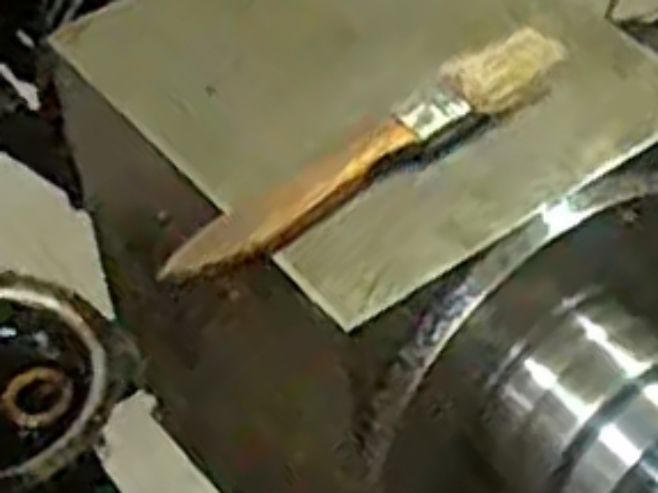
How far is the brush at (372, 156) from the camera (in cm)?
44.6
